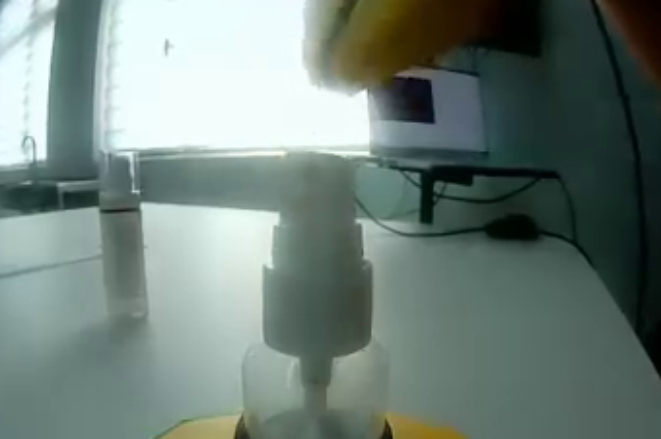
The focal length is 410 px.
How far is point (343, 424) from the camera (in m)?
0.080
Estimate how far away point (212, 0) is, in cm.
157.5
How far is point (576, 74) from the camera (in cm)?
78.6
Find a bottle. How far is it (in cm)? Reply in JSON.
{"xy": [315, 373], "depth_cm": 8.0}
